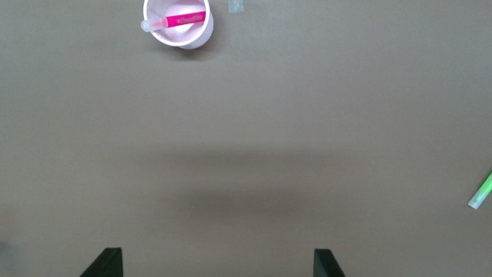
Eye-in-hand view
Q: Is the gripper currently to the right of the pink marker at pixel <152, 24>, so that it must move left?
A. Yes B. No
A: A
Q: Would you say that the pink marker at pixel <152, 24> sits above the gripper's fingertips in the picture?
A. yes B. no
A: A
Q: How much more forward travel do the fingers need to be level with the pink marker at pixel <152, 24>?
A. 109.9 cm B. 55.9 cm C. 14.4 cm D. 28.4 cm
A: D
